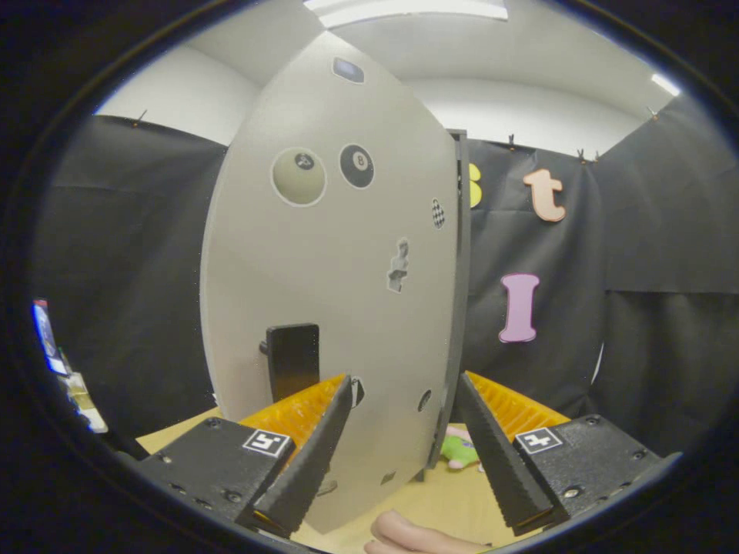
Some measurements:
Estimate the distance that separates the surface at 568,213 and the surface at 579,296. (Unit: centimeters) Approx. 38.5 cm.
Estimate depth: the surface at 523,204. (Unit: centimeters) Approx. 79.0 cm.
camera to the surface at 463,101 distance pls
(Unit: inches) Approx. 38.2 in.
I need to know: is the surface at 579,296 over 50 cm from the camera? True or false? True.
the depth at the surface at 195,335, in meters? Approx. 0.907 m.
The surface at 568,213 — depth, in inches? Approx. 28.1 in.
